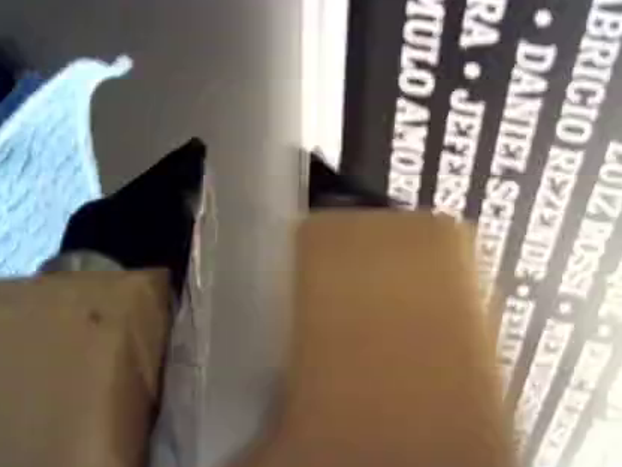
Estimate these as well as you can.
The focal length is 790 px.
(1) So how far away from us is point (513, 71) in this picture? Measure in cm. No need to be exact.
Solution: 61
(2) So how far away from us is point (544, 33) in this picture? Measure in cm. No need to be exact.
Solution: 58
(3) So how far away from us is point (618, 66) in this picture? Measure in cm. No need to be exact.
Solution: 58
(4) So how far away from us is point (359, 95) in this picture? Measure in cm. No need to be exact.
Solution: 67
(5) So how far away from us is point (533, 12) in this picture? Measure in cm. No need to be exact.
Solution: 57
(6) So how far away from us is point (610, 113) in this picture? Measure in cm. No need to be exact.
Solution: 61
